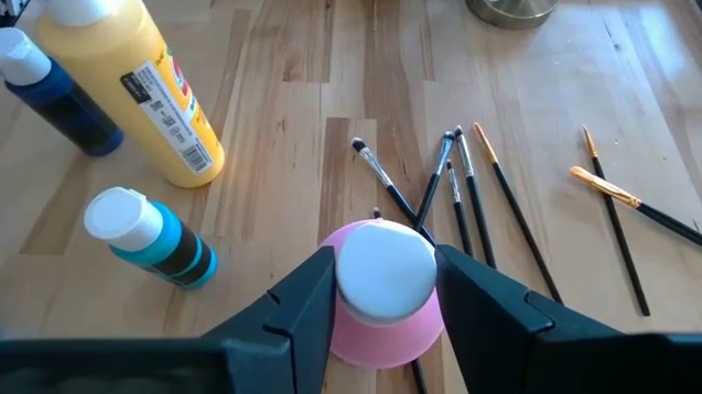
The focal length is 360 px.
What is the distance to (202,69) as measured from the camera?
337mm

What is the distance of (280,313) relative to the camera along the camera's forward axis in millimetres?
65

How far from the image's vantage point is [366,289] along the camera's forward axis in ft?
0.299

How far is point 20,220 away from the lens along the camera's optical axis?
0.886 ft

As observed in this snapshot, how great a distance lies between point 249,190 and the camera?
284 millimetres

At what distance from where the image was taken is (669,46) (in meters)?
0.361

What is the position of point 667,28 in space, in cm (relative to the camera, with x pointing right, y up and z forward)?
(33.9, 18.2, 37.4)

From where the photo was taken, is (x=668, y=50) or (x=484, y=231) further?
(x=668, y=50)

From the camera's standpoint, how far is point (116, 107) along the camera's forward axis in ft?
0.637

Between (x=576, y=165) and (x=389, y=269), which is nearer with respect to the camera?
(x=389, y=269)

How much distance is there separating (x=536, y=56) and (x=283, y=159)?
27.0cm

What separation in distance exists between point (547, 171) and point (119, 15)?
1.009 ft

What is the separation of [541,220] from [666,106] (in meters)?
0.188

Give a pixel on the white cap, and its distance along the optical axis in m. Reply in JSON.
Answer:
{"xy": [377, 273], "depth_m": 0.093}

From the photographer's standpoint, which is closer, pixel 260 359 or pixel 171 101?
pixel 260 359

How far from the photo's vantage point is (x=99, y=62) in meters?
0.169

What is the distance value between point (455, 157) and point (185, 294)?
0.231 metres

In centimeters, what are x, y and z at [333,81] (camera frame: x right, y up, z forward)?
(-1.6, 10.7, 33.3)
